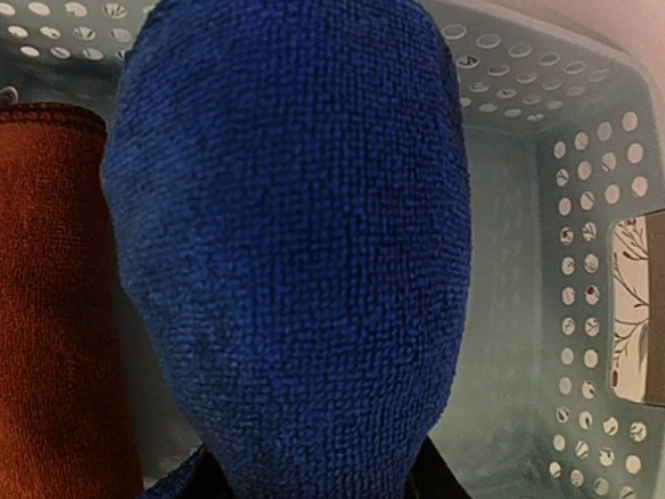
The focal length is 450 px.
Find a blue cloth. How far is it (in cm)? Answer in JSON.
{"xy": [287, 174], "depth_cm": 5.3}
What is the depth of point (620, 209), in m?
0.162
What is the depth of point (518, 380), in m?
0.195
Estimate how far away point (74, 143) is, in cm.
12.9
